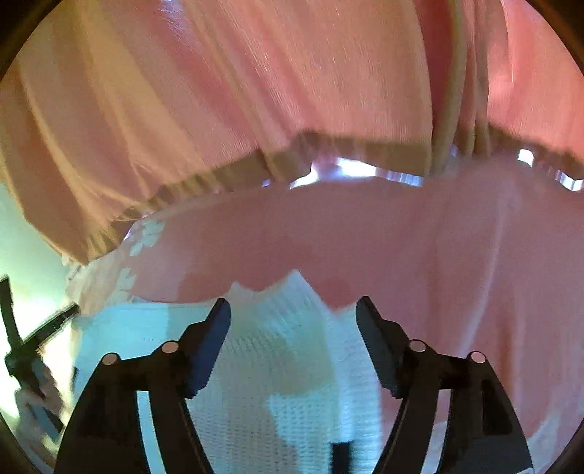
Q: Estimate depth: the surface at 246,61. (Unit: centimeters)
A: About 21.6 centimeters
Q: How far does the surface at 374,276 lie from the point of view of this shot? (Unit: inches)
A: About 9.9 inches
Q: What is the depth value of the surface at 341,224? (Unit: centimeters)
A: About 31.7 centimeters
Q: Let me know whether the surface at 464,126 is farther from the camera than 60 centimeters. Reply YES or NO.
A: NO
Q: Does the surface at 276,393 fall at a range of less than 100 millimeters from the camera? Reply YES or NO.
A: NO
